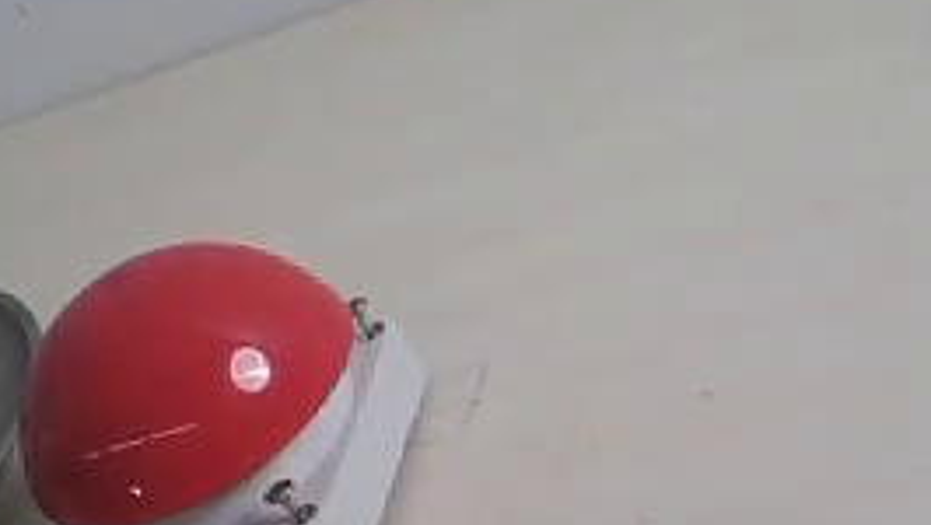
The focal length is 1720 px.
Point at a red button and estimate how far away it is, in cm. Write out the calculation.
Location: (194, 362)
Endpoints: (22, 454), (338, 296)
Size in pixels = sqrt((338 - 22)^2 + (454 - 296)^2) = 353 px
Real size ≈ 8.8 cm
Depth = focal length * real size / size in pixels = 1720 * 8.8 / 353 = 42.9 cm
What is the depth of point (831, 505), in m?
0.376
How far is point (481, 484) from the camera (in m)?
0.432
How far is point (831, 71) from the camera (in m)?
0.511
